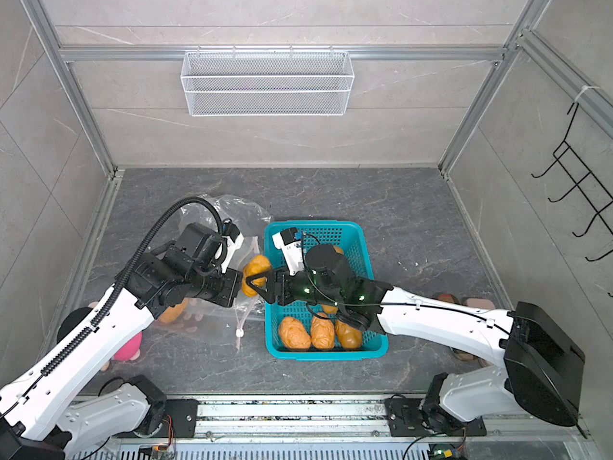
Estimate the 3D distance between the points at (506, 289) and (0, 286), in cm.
128.1
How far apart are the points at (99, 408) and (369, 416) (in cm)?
55.3
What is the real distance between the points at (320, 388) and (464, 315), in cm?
43.1
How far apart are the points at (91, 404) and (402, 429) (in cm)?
61.1
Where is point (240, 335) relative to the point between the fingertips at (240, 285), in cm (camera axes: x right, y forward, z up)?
0.0, -1.1, -9.9
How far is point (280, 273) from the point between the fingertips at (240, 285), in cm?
10.5
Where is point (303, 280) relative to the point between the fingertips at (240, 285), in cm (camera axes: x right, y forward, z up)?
12.4, -5.3, 2.5
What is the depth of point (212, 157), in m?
1.25
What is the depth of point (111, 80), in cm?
101.3
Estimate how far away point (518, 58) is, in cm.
93.4
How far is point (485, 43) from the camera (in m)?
0.94
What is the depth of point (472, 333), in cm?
47.2
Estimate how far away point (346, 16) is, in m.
0.88
